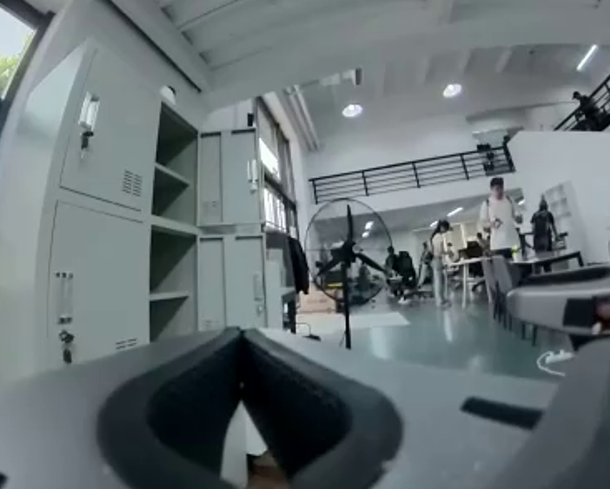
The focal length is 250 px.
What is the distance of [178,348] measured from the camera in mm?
83

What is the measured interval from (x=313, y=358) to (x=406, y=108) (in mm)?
7335

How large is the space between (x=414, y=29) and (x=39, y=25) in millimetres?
2306

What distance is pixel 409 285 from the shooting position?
201.40 inches

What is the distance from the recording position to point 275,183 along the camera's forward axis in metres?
4.606

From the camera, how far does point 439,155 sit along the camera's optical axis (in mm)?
5975

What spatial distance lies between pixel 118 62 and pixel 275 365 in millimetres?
852

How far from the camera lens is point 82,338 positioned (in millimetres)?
392

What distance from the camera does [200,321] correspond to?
855 mm

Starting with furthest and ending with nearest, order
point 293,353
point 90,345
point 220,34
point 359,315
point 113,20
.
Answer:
point 359,315 > point 220,34 > point 113,20 > point 90,345 > point 293,353

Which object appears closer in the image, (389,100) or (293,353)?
(293,353)

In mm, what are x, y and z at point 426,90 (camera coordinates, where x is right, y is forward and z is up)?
(3344, 5713, 3804)

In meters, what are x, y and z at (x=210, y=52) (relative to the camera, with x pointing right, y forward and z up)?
(-0.671, 1.486, 1.483)

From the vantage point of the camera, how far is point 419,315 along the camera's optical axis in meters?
4.082

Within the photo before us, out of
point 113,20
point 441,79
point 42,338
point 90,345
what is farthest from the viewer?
point 441,79

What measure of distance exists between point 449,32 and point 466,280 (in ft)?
13.184

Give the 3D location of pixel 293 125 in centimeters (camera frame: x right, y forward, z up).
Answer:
(-20.5, 589.0, 297.9)

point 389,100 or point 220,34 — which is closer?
point 220,34

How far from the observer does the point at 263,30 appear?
1.404 metres

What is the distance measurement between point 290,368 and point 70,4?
1605mm

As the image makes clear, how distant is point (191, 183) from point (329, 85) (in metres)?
5.425

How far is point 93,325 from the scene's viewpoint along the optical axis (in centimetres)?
42.6

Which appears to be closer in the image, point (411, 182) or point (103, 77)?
point (103, 77)
